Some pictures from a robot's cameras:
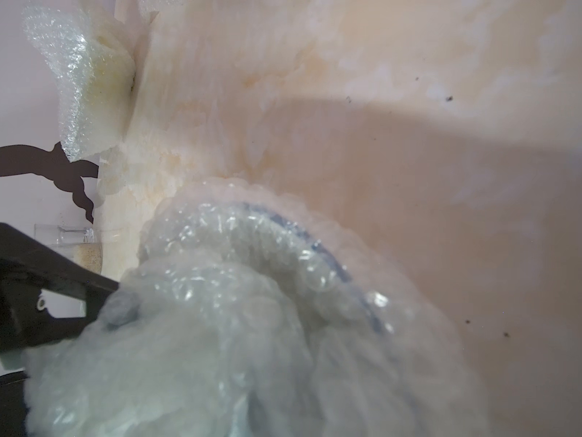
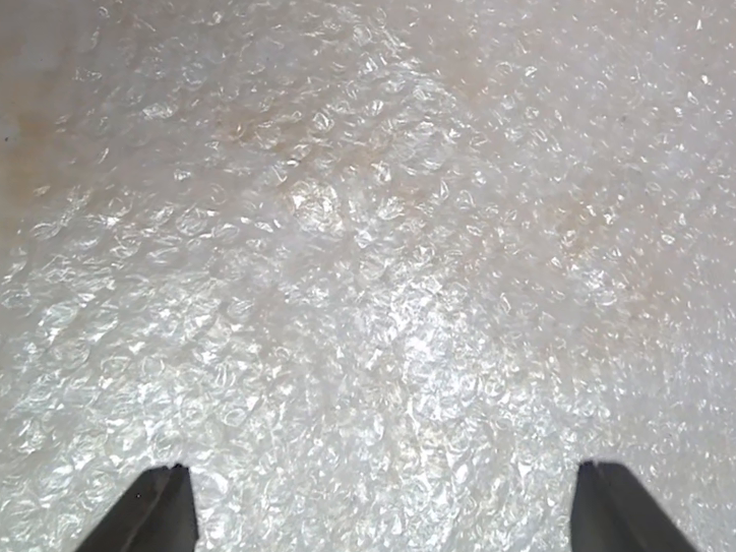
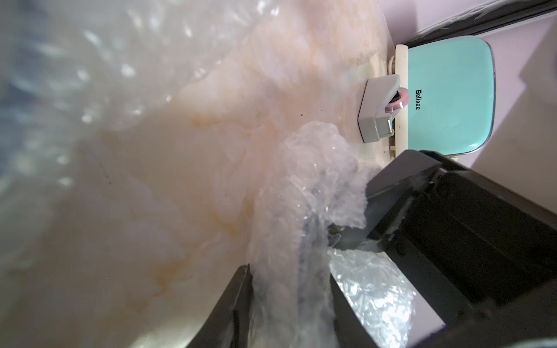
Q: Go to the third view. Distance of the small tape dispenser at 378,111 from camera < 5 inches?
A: no
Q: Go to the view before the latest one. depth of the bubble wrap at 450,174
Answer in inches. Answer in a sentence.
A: The distance from the camera to the bubble wrap at 450,174 is 9.0 inches.
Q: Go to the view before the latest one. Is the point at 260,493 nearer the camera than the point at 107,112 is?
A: no
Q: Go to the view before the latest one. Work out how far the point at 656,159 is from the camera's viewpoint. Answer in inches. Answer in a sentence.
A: The estimated depth of the point at 656,159 from the camera is 10.6 inches.
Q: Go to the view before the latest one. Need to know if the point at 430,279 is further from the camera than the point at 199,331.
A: yes
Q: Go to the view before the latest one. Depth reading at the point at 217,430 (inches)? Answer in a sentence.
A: In camera coordinates, the point at 217,430 has a depth of 8.2 inches.
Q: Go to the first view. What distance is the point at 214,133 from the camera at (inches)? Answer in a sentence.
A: Measured from the camera, the point at 214,133 is 8.0 inches away.
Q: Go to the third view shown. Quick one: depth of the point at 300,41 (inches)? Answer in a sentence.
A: The camera sees the point at 300,41 at a depth of 7.0 inches.
